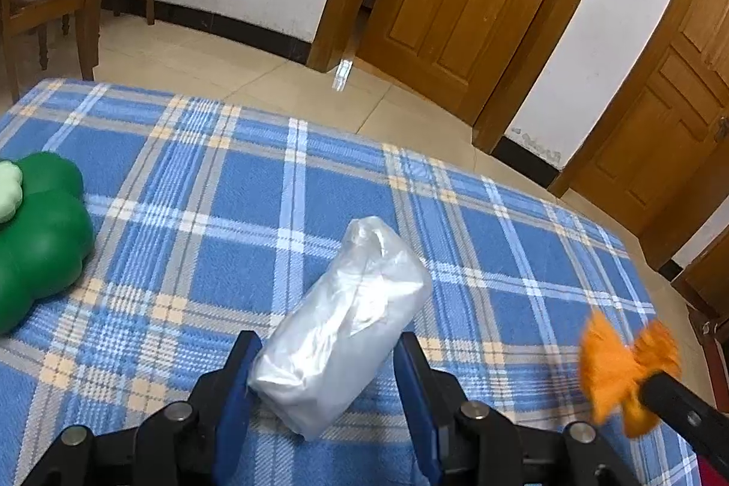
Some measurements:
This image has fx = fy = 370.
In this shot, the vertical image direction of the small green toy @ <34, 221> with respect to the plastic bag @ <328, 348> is up.
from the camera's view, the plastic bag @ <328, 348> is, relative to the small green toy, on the right.
